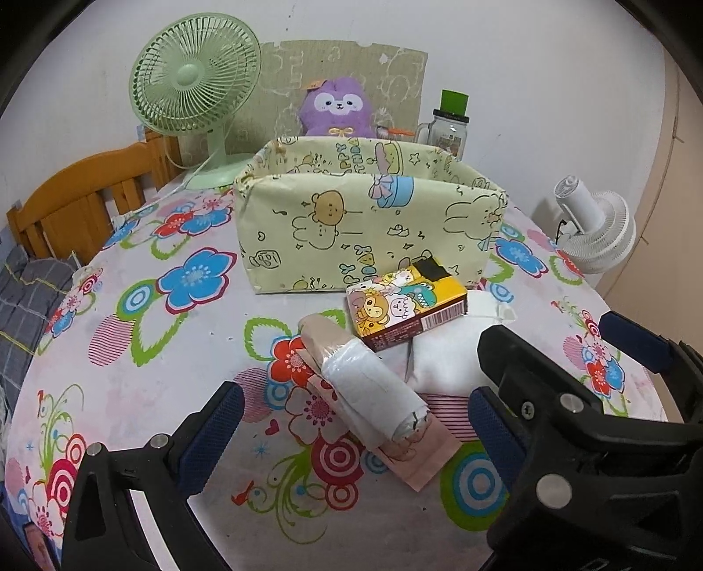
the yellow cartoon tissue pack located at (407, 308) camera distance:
6.6 inches
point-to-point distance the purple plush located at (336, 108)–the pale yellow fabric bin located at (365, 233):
15.2 inches
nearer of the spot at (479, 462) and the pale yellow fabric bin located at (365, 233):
the spot at (479, 462)
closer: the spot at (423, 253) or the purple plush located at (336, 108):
the spot at (423, 253)
